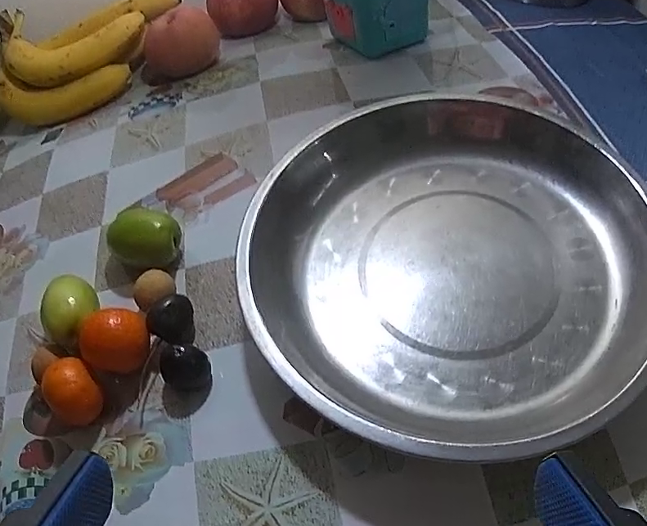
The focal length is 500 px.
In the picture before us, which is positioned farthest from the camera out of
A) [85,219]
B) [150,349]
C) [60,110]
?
[60,110]

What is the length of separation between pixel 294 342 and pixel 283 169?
0.107 m

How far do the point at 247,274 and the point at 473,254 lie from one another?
4.96 inches

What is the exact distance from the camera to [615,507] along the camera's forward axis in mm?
74

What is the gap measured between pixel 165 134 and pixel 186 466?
27.3cm

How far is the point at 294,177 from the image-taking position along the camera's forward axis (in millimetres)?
297

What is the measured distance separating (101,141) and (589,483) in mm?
435

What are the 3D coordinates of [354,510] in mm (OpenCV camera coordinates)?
(14, 109, 203)

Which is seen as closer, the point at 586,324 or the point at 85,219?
the point at 586,324

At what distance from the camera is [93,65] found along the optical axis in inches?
16.85

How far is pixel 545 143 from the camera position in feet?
0.962

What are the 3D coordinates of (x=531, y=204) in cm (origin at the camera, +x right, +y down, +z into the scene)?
(12.8, -3.8, 29.0)

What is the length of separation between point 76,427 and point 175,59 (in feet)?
1.087

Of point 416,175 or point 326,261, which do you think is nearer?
point 326,261

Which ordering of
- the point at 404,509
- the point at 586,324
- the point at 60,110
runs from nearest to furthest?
the point at 404,509 < the point at 586,324 < the point at 60,110

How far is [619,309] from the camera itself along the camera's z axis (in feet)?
0.767

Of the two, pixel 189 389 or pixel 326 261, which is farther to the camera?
pixel 326 261

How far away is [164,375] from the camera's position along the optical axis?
0.246 meters

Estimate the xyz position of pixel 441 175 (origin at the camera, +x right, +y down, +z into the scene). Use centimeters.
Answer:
(7.6, -5.7, 31.5)

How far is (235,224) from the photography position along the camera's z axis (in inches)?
12.53

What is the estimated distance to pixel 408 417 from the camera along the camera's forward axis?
0.219 meters

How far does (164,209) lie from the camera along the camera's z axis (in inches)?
13.40

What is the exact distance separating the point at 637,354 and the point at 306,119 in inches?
10.91
